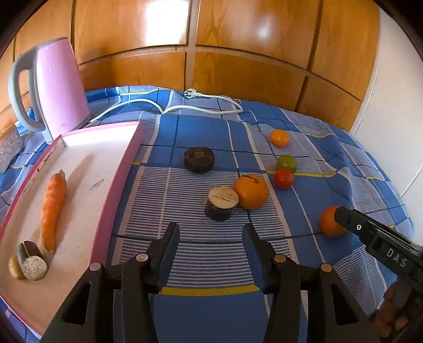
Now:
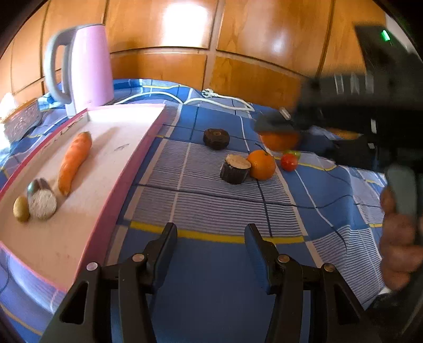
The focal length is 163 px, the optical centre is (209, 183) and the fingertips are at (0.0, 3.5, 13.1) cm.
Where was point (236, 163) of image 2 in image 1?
[220, 200]
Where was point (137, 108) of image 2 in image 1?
[111, 129]
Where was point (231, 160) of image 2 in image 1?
[215, 197]
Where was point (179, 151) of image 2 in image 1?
[159, 182]
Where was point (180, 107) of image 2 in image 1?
[158, 119]
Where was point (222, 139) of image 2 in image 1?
[205, 162]
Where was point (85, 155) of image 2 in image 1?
[61, 201]
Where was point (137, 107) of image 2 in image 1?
[110, 128]
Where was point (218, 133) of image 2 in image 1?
[200, 154]
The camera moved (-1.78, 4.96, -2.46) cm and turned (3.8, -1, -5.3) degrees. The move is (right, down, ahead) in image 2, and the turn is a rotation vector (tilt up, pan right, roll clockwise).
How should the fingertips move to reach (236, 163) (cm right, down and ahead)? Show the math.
Same point in image 1: (220, 200)
Lens distortion: small
Without the rotation = (220, 200) rotated by (-3.8, 1, 5.3) degrees = (221, 212)
Parallax in y = 212 - 163 = 49 px
Pixels from centre = 212 - 183 = 29 px
Depth = (focal length * move down - pixels from centre * move ahead) / parallax = (163 * 4.96 - 29 * (-2.46)) / 49 = (808.48 - (-71.34)) / 49 = 879.82 / 49 = 18.0 cm
Right of the camera = (x - centre x) * depth / focal length = (236 - 209) * 18.0 / 163 = 3.0 cm
Down from the camera = (y - centre y) * depth / focal length = (163 - 183) * 18.0 / 163 = -2.2 cm
Offset = (right, down, depth) - fingertips = (3.0, -2.2, 18.0) - (0.0, 3.5, 13.1) = (3.0, -5.7, 4.9) cm
Between the fingers? no
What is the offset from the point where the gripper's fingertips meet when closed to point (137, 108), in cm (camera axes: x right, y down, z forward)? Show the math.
Same point in image 1: (111, 129)
Lens distortion: too large to triangulate
Depth by eye: about 25.2 cm
Right of the camera: about -13.2 cm
Down from the camera: about -13.8 cm
Offset = (right, down, depth) - fingertips = (-13.2, -13.8, 25.2) - (0.0, 3.5, 13.1) = (-13.2, -17.3, 12.1) cm
Between the fingers? no
